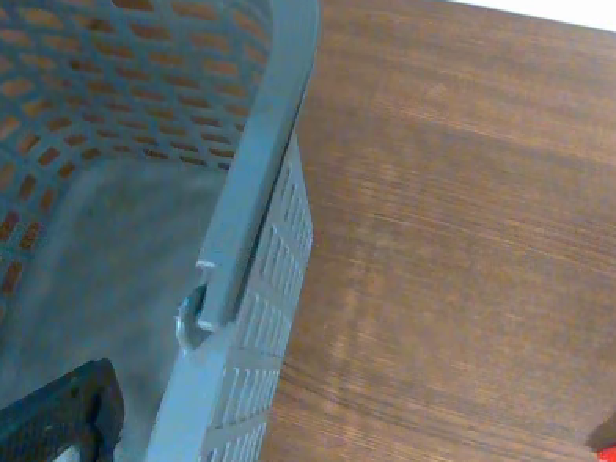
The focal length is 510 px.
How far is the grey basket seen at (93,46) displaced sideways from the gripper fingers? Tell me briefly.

0.177 meters left, roughly.

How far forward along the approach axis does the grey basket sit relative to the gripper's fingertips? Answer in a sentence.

I'd say 0.256 meters.

